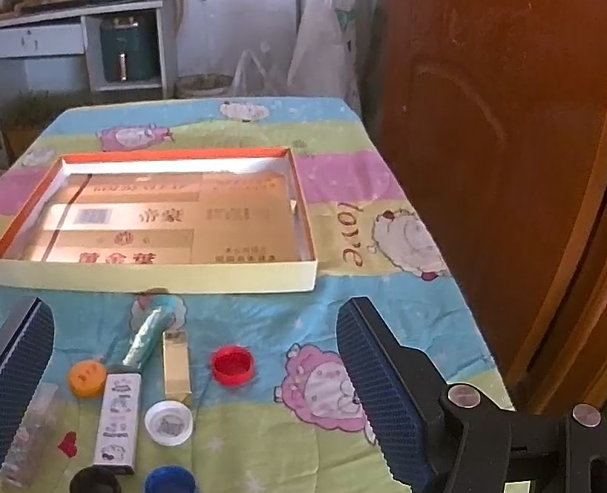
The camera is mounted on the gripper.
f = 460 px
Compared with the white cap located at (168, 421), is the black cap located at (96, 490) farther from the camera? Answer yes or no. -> No.
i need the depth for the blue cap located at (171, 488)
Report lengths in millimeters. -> 240
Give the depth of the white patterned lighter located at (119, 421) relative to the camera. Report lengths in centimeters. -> 26.8
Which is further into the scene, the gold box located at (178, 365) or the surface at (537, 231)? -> surface at (537, 231)
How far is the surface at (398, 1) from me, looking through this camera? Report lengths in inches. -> 41.6
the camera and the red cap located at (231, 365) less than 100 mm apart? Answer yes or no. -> No.
